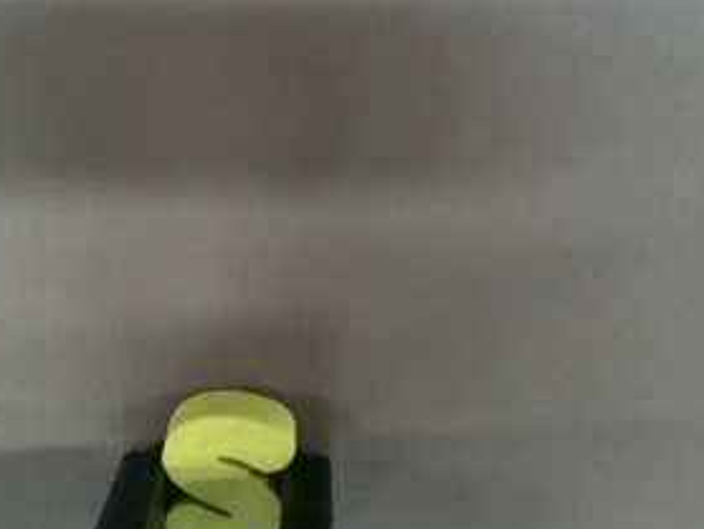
Compute the depth of point 307,299 in camera coordinates. Use m. 0.15 m
How distant is point 307,299 from point 302,72? Use m. 0.04 m
Can you tell if point 39,94 is more than 0.2 m away from the camera? no
Determine the distance from point 363,34 to point 307,482. Use m. 0.07 m
Could you estimate how far point 198,117 is from the camera? Use m. 0.14 m
Need depth of point 302,72 from the camera. Use m. 0.14 m
how far away is point 198,117 from point 6,246
Use m. 0.04 m
